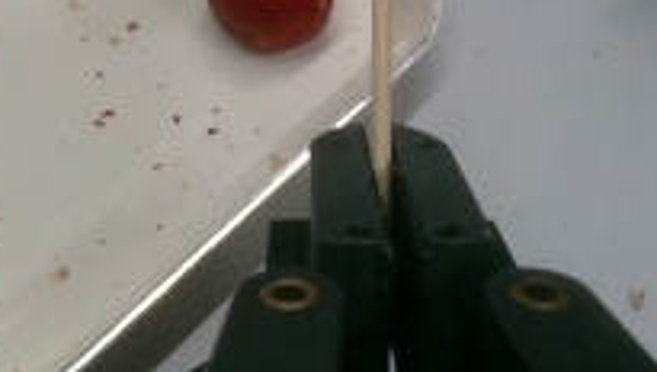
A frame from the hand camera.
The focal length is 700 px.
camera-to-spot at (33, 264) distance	5 inches
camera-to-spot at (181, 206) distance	6 inches
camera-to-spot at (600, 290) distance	6 inches
